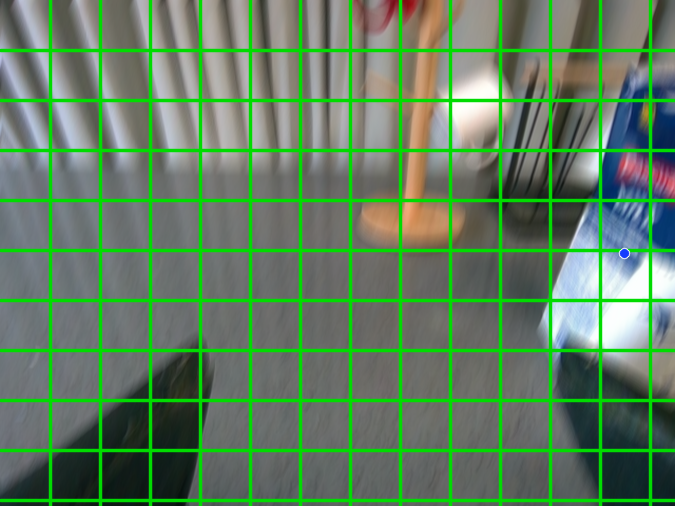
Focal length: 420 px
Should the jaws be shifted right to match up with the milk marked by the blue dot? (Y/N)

Y.

